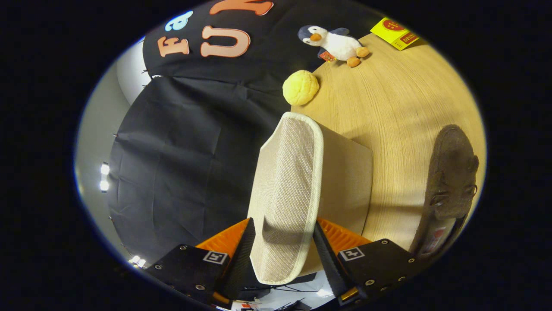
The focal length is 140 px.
Question: What's the distance to point [247, 165] from the camera position? In inches, please. Format: JSON
Answer: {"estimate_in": 33.8}

Question: Is the separation between point [210, 174] and the camera under 23 inches? Format: JSON
Answer: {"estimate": false}

Question: How far are point [210, 174] and the box lid at [286, 190] from each other? In inches, please. Format: JSON
Answer: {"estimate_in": 30.5}

Question: I'm trying to tell which is farther from the camera, the box lid at [286, 190] or point [183, 134]. Format: JSON
Answer: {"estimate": "point [183, 134]"}

Question: What distance is point [365, 207] from the camera at? In inches, please. Format: JSON
Answer: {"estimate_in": 8.1}

Question: depth check: point [201, 66] beyond point [358, 122]? Format: JSON
Answer: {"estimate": true}

